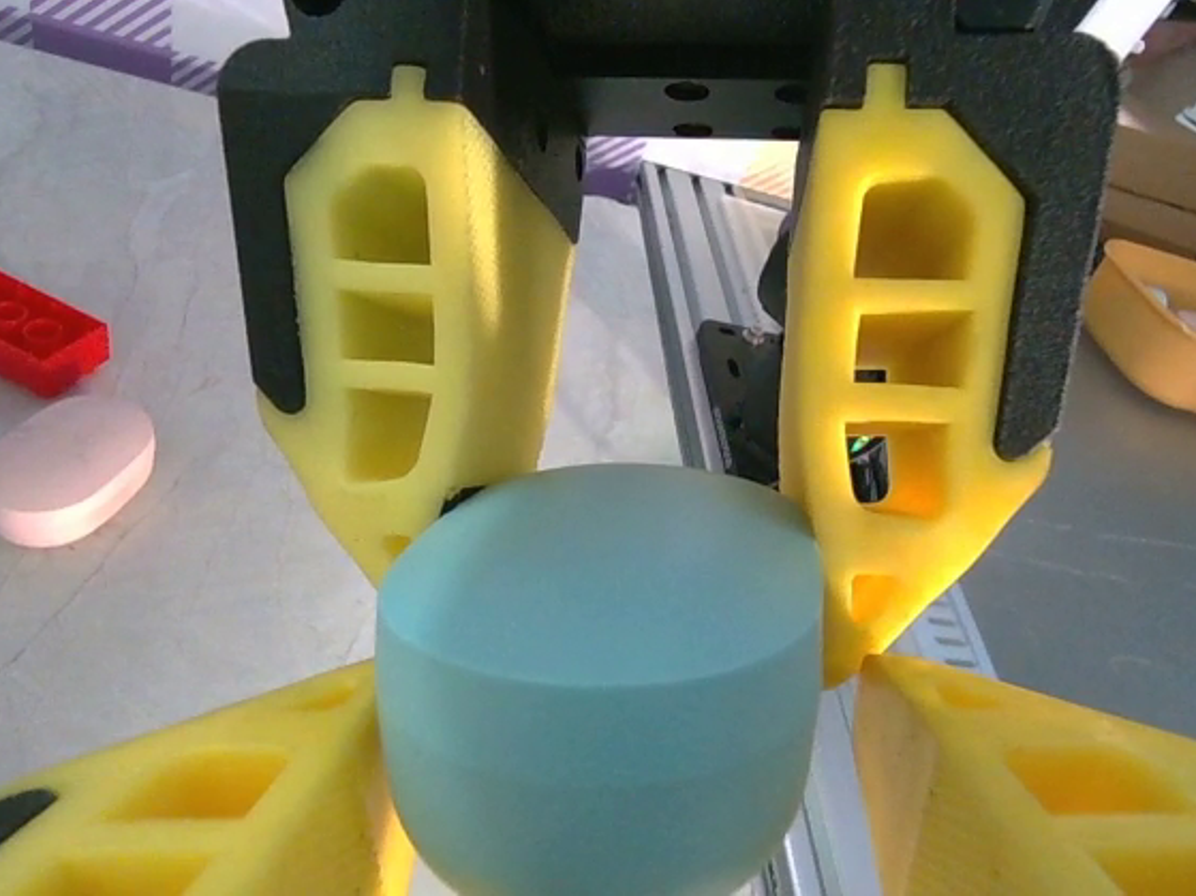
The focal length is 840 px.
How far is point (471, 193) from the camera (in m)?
0.085
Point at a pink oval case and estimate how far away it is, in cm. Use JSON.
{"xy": [71, 467], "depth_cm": 28.9}
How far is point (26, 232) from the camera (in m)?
0.396
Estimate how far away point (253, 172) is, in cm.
8.4
